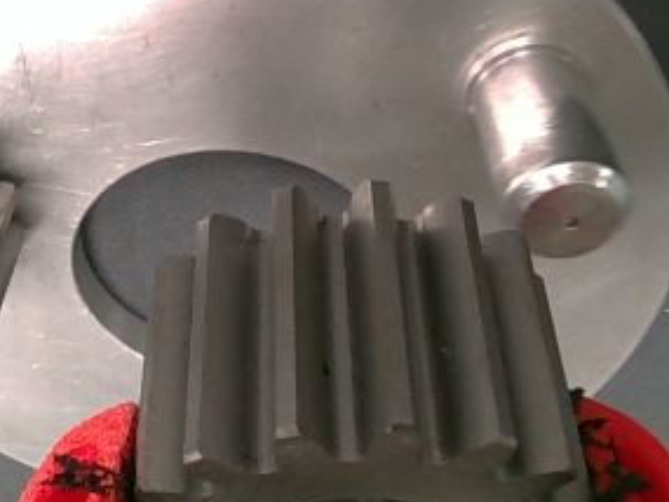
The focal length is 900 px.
Seen from the camera, the bare pin at x=552, y=153 lies at a depth of 10.2 cm.
Looking at the surface at x=644, y=270 and the round metal plate at x=214, y=5, the one further back is the surface at x=644, y=270.
The distance separating the round metal plate at x=214, y=5 and the smaller gear at x=355, y=369 is roughly 5.5 cm.
Relative to the camera, the smaller gear at x=355, y=369 sits at a depth of 7.8 cm.
The surface at x=118, y=50 is at a depth of 11.4 cm.
